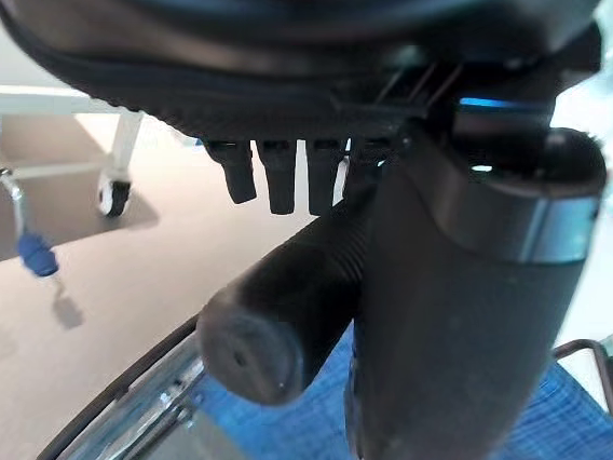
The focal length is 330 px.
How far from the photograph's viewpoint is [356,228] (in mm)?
83

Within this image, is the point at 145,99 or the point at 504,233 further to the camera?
the point at 145,99

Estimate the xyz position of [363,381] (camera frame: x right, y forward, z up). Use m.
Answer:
(0.011, 0.063, -0.030)

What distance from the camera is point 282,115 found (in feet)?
0.224

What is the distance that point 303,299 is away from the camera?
0.067 m

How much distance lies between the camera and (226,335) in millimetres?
63

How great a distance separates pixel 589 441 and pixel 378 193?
219 millimetres

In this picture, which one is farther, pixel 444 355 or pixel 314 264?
pixel 314 264

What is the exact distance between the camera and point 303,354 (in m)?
0.060

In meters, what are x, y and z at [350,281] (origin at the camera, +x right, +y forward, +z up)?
(0.010, 0.074, -0.012)

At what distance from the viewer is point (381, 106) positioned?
0.209 feet

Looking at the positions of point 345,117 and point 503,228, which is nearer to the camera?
point 503,228

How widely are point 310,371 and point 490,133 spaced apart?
5.2 centimetres

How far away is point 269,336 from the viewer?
6.0 cm

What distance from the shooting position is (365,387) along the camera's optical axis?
0.063m

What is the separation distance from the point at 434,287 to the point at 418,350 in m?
0.011

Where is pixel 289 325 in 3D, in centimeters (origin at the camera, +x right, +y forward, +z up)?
(-0.3, 6.1, -1.8)

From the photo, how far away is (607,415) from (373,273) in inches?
8.19

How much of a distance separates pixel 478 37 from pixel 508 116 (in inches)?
0.48

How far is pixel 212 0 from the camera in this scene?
0.043 metres

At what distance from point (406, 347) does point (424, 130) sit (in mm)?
35
